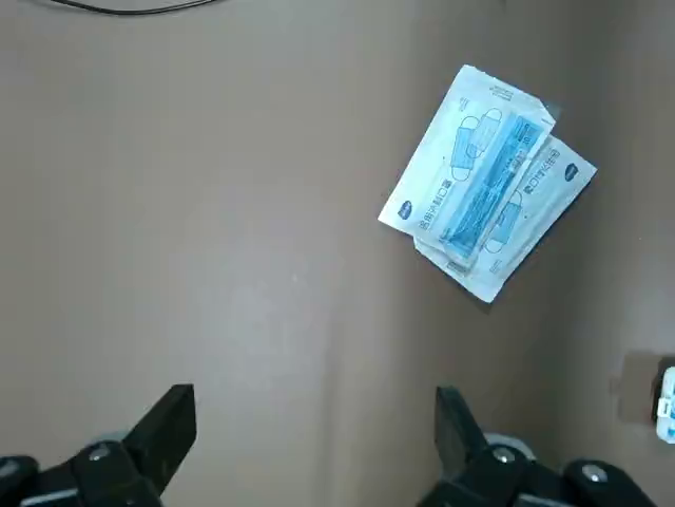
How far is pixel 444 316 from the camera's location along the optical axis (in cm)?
60.8

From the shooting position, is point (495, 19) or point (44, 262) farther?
point (44, 262)

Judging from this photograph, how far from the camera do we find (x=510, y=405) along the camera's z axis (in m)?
0.620

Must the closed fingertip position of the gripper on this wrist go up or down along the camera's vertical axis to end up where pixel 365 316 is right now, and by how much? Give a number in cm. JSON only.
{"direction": "down", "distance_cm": 3.4}

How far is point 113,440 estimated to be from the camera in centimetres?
10.2

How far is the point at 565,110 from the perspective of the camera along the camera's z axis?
57.5 cm

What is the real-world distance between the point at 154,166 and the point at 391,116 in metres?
0.350

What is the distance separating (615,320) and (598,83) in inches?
13.49

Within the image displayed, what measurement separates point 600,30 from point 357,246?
1.488ft

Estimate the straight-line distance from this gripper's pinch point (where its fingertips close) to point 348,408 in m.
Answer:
0.501

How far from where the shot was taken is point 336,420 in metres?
0.627

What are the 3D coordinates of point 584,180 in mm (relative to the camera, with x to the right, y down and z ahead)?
(351, -113, 580)

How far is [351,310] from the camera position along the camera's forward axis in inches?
23.97

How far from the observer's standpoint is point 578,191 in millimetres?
581

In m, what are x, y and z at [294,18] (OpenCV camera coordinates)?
(-0.063, -0.338, 0.571)

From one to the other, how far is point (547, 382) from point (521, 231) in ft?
0.772

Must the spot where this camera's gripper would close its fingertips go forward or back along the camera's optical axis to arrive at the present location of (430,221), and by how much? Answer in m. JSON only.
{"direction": "forward", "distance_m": 0.423}

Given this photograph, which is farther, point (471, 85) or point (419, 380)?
point (419, 380)

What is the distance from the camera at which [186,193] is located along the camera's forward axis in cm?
59.6

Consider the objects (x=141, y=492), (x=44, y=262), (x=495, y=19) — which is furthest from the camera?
(x=44, y=262)

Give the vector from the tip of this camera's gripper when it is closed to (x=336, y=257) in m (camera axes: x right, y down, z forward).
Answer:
(0.005, -0.054, 0.445)

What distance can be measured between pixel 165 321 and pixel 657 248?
0.736m

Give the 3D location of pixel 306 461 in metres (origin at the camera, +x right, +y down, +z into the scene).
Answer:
(-0.051, 0.314, 0.634)

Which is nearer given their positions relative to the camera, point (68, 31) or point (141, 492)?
point (141, 492)

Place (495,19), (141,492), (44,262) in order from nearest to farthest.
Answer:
1. (141,492)
2. (495,19)
3. (44,262)

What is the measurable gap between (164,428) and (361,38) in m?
0.585

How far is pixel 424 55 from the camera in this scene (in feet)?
1.877
